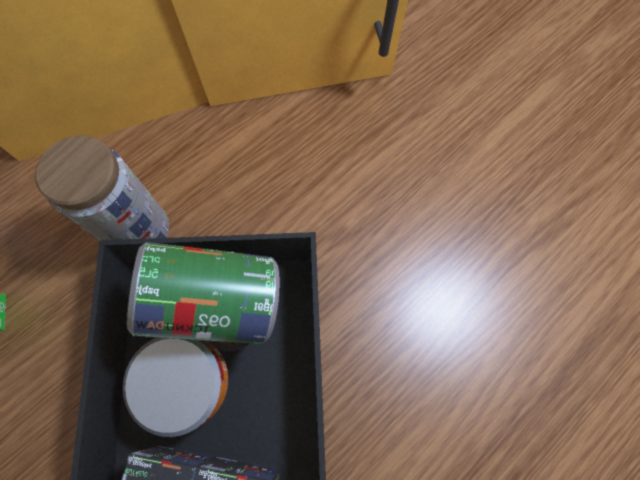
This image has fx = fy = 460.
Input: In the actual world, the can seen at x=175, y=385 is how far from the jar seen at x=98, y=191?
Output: 17.3 centimeters
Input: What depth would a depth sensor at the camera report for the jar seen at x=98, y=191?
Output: 36.6 centimeters
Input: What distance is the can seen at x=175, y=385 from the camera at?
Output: 39.3 centimeters
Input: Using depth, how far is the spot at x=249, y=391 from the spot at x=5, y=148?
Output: 37.9 centimeters
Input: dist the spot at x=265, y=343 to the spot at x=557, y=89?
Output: 46.7 centimeters
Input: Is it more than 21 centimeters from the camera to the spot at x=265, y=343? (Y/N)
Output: Y
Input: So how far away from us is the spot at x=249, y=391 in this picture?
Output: 45.1 centimeters
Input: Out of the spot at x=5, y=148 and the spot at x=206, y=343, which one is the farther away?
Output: the spot at x=5, y=148
